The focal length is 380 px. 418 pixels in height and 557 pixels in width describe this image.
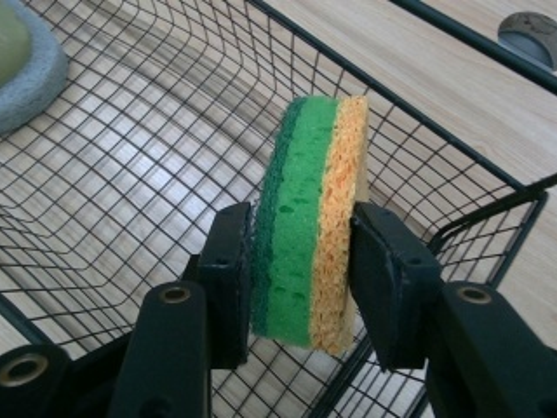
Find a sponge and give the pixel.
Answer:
(307,227)

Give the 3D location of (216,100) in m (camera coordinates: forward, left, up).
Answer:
(0.226, 0.037, 0.065)

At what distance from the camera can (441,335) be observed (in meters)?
0.069

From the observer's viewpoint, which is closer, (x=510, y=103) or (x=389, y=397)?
(x=389, y=397)

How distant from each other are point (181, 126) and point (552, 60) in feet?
0.847

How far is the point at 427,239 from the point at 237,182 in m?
0.108

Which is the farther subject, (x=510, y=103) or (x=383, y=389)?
(x=510, y=103)

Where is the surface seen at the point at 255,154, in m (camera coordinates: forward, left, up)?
(0.216, 0.013, 0.031)

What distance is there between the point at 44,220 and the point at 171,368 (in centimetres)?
18.4

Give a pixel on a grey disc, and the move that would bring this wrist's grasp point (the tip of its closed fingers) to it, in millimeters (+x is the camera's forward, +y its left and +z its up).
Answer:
(535, 35), offset (159, -176, 130)

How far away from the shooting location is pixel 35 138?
0.213 metres

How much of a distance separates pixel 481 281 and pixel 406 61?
0.141 m

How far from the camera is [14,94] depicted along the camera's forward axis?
19.8 cm

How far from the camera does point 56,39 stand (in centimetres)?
21.5

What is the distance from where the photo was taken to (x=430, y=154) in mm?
224

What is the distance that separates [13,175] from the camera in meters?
0.206

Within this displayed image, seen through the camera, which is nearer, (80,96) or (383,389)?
(383,389)

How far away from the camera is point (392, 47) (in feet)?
0.805

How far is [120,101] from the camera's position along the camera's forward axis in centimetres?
22.2
